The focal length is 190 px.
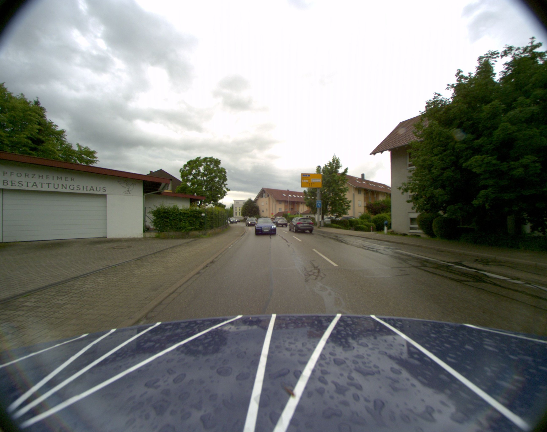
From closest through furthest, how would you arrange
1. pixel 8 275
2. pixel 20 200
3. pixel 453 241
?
pixel 8 275 < pixel 20 200 < pixel 453 241

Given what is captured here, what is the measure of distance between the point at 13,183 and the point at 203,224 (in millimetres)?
9001

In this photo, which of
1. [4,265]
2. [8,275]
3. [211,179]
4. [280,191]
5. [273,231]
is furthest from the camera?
[280,191]

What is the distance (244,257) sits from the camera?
7978 mm

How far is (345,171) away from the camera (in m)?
28.0

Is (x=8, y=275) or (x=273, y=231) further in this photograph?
(x=273, y=231)

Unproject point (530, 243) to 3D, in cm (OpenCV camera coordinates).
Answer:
(1093, 110, 819)

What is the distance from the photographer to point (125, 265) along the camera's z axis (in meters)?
6.26

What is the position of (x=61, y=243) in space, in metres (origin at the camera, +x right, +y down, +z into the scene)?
(-10.71, 1.28, 9.67)

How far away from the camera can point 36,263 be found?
6.22m

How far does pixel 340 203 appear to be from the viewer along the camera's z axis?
1209 inches

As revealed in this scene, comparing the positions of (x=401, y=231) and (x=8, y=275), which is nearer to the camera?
(x=8, y=275)

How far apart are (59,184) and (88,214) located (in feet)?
6.14

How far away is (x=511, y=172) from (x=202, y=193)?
2664 cm

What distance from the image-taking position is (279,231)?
2155 cm

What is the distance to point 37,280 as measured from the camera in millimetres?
4873

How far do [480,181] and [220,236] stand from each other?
1543 centimetres

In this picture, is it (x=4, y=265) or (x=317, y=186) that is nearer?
(x=4, y=265)

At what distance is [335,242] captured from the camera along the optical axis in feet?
39.5

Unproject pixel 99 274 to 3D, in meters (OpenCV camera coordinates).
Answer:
(-4.87, 1.56, 5.34)

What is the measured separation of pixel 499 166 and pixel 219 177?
26.4 m

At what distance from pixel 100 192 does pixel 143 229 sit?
291cm

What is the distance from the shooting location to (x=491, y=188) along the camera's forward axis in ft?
23.7
